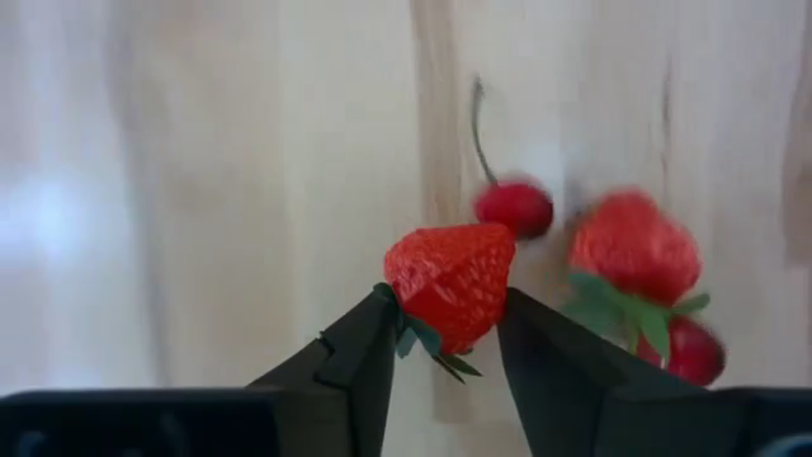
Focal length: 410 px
Can you tell whether the red strawberry near (447,265) is broader than 7.7 centimeters?
=> nope
